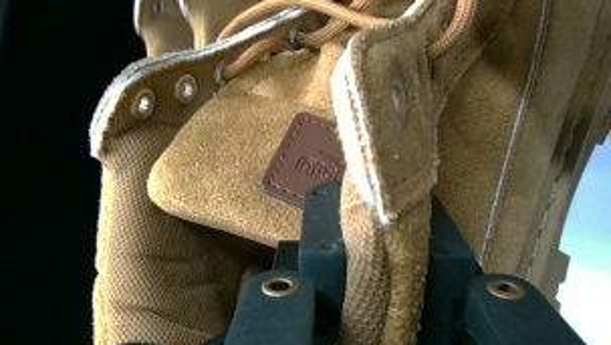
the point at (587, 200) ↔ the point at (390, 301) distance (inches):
13.8
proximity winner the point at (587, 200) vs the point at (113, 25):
point at (587, 200)
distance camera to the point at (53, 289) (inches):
42.7
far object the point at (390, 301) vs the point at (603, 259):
point at (603, 259)
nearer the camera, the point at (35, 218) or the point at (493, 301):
point at (493, 301)
